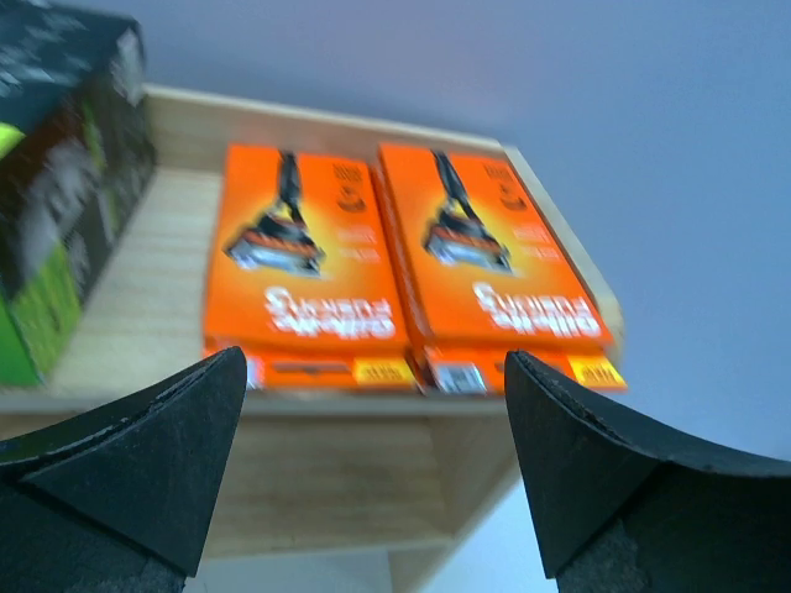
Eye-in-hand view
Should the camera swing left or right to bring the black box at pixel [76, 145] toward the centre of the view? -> left
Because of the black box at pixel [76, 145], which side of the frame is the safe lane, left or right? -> right
